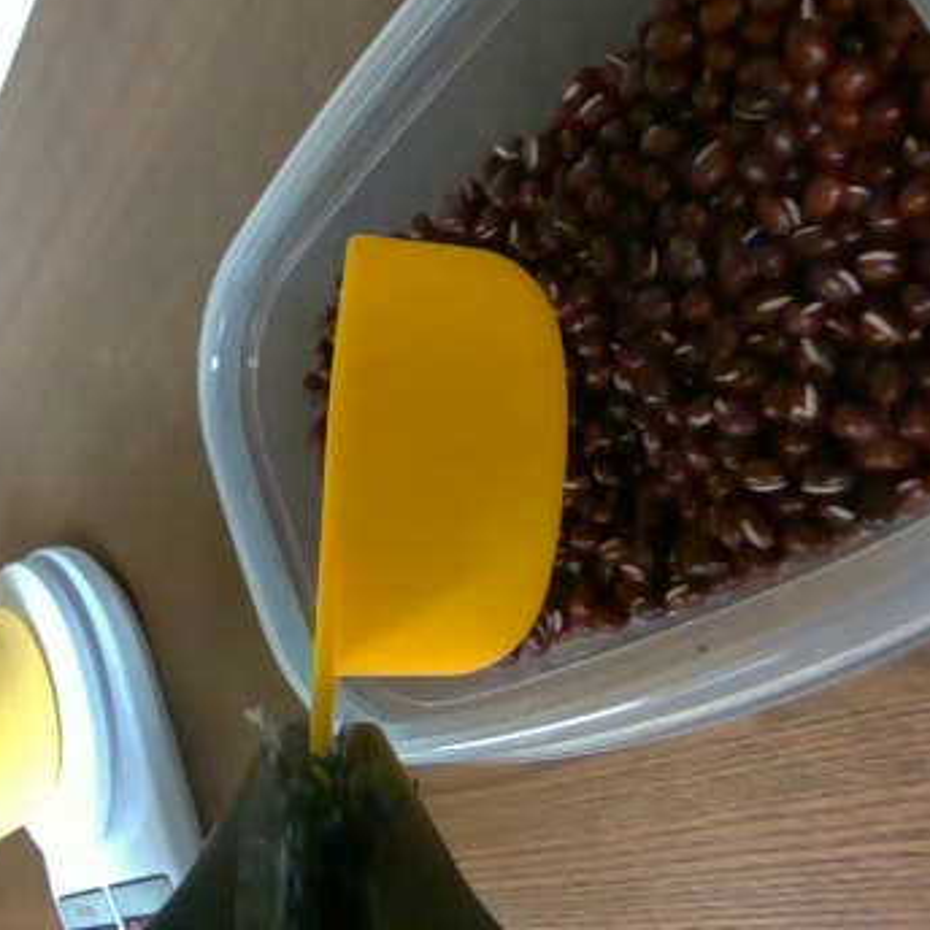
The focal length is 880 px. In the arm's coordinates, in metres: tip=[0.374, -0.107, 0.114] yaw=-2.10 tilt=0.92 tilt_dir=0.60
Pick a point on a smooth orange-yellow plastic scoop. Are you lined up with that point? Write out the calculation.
Smooth orange-yellow plastic scoop: pixel (444, 458)
Spot straight below the gripper: (612, 662)
Offset right in the image ~ 0.001 m
Offset up in the image ~ 0.032 m
Image right, in the arm's axes = (cos(yaw), sin(yaw)) = (cos(-2.10), sin(-2.10)) = (-0.505, -0.863)
Image up, in the arm's axes = (-sin(yaw), cos(yaw)) = (0.863, -0.505)
Move = offset right * image right + offset up * image up = 0.001 * (-0.505, -0.863) + 0.032 * (0.863, -0.505) = (0.027, -0.017) m
Target = tip + move = (0.374, -0.107) + (0.027, -0.017) = (0.401, -0.124) m
Length of the move = sqrt(0.027**2 + (-0.017)**2) = 0.032 m
Lined up (within 0.02 m)? 0.032 >= 0.02, so no
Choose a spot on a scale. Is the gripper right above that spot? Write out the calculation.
Scale: pixel (114, 831)
Spot straight below the gripper: (612, 662)
Offset right in the image ~ -0.274 m
Offset up in the image ~ -0.159 m
Image right, in the arm's axes = (cos(yaw), sin(yaw)) = (cos(-2.10), sin(-2.10)) = (-0.505, -0.863)
Image up, in the arm's axes = (-sin(yaw), cos(yaw)) = (0.863, -0.505)
Move = offset right * image right + offset up * image up = -0.274 * (-0.505, -0.863) + (-0.159) * (0.863, -0.505) = (0.001, 0.317) m
Target = tip + move = (0.374, -0.107) + (0.001, 0.317) = (0.375, 0.210) m
Length of the move = sqrt(0.001**2 + 0.317**2) = 0.317 m
Lined up (within 0.02 m)? 0.317 >= 0.02, so no
